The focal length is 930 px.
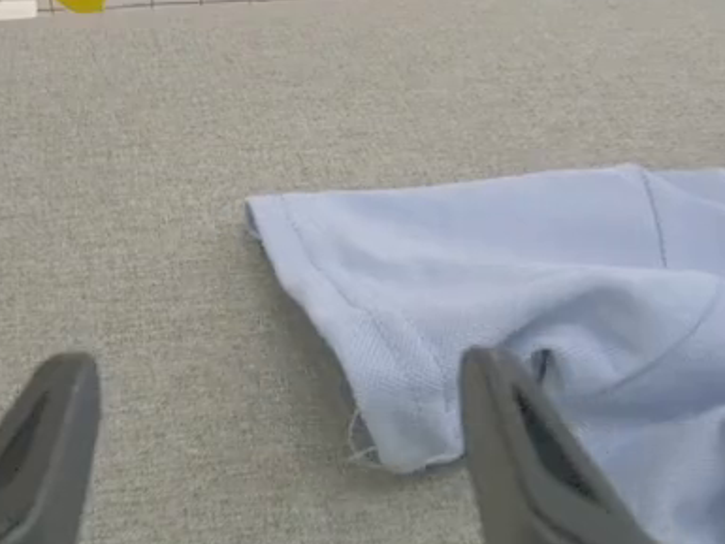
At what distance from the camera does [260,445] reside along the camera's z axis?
22.2 cm

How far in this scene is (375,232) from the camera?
0.272 meters

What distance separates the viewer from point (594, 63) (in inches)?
15.40

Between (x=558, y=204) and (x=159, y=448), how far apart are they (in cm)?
14.5

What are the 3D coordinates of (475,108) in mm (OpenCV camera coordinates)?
(41, -61, 351)

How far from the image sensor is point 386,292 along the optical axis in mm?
249

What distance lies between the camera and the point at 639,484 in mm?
222

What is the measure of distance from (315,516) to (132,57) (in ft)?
0.747

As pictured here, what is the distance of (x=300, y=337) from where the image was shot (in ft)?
0.819

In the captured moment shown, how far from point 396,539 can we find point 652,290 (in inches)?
3.62

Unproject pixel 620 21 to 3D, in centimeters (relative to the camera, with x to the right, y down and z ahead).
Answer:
(11.4, -11.3, 43.3)

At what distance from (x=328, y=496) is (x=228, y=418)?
3.3 cm

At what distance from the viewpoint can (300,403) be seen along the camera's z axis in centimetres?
23.3

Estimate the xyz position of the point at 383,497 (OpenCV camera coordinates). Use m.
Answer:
(0.005, 0.053, 0.216)

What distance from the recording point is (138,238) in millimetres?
274

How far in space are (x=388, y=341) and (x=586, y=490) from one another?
14.0 centimetres

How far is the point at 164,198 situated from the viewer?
290 millimetres

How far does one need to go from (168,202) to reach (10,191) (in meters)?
0.052
